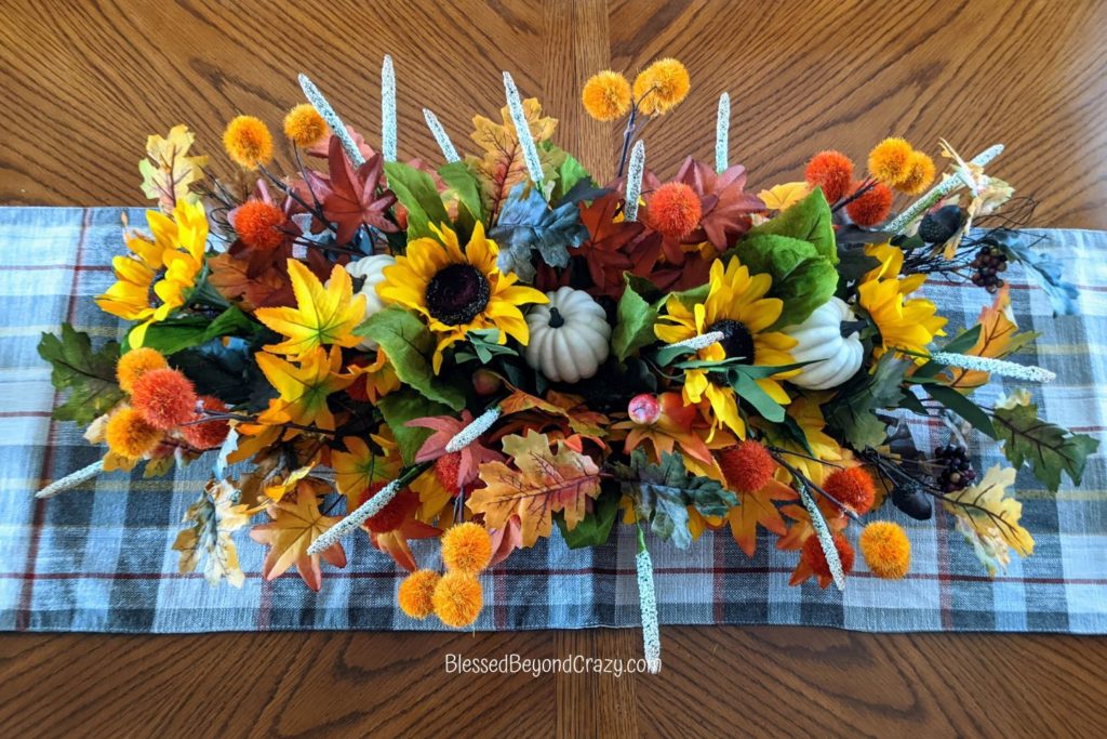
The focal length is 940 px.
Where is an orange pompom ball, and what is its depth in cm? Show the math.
Location: (164, 398)
Edges: (134, 383), (195, 412)
Apparent size = sqrt((195 - 134)^2 + (412 - 383)^2) = 68 px
True size ≈ 4.8 cm
Distance from the camera = focal length * true size / apparent size = 940 * 4.8 / 68 = 66.4 cm
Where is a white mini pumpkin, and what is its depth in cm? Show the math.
Location: (568, 335)
Edges: (562, 381), (573, 289)
Apparent size = sqrt((573 - 562)^2 + (381 - 289)^2) = 93 px
True size ≈ 7.3 cm
Distance from the camera = focal length * true size / apparent size = 940 * 7.3 / 93 = 73.8 cm
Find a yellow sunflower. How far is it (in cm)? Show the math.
Location: (739, 337)
Edges: (731, 427), (733, 258)
Apparent size = sqrt((733 - 731)^2 + (427 - 258)^2) = 169 px
True size ≈ 13.2 cm
Distance from the camera = focal length * true size / apparent size = 940 * 13.2 / 169 = 73.4 cm
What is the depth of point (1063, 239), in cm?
104.6
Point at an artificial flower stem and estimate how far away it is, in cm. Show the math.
Location: (648, 604)
Edges: (639, 523), (655, 674)
Apparent size = sqrt((655 - 639)^2 + (674 - 523)^2) = 152 px
True size ≈ 11.4 cm
Distance from the camera = focal length * true size / apparent size = 940 * 11.4 / 152 = 70.5 cm
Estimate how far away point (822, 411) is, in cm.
77.8
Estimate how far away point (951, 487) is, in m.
0.857
